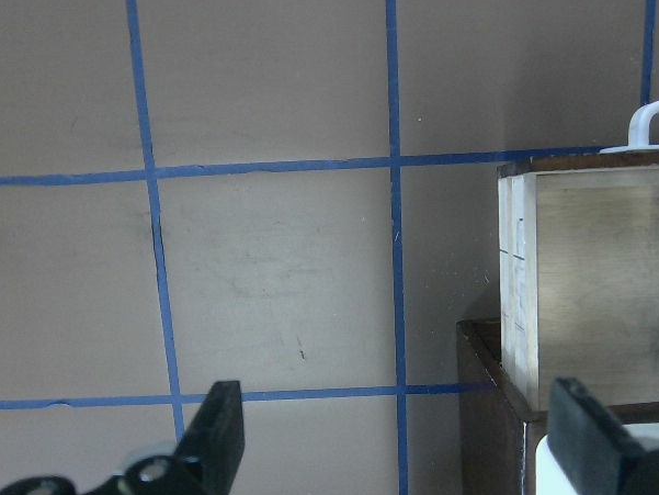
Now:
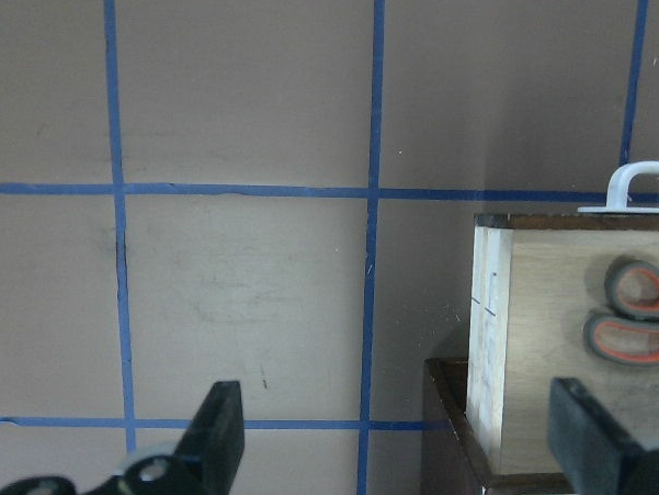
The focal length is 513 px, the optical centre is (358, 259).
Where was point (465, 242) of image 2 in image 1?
[489, 202]
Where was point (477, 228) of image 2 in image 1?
[501, 181]
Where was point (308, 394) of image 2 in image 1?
[344, 363]
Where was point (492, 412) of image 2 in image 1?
[528, 354]
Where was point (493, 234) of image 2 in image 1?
[517, 181]
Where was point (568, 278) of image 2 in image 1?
[595, 223]
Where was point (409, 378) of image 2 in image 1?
[442, 341]
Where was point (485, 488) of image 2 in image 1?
[526, 423]
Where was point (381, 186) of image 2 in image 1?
[402, 154]
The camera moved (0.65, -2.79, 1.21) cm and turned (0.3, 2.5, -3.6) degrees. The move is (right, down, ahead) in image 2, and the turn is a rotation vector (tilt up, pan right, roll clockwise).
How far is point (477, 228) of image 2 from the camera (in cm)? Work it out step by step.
In image 1: (501, 181)
Lens distortion: small
With the camera's turn undone = (501, 181) rotated by (-0.3, -2.5, 3.6) degrees = (482, 193)
Parallax in y = 193 - 228 = -35 px
Pixels from centre = 193 - 259 = -66 px
Depth = (focal length * move down - pixels from centre * move ahead) / parallax = (513 * (-2.79) - (-66) * 1.21) / (-35) = (-1431.27 - (-79.86)) / (-35) = -1351.41 / (-35) = 38.6 cm
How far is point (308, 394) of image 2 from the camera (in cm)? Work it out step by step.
In image 1: (344, 363)
Lens distortion: small
With the camera's turn undone = (344, 363) rotated by (-0.3, -2.5, 3.6) degrees = (315, 364)
Parallax in y = 364 - 394 = -30 px
Pixels from centre = 364 - 259 = 105 px
Depth = (focal length * move down - pixels from centre * move ahead) / parallax = (513 * (-2.79) - 105 * 1.21) / (-30) = (-1431.27 - 127.05) / (-30) = -1558.32 / (-30) = 51.9 cm
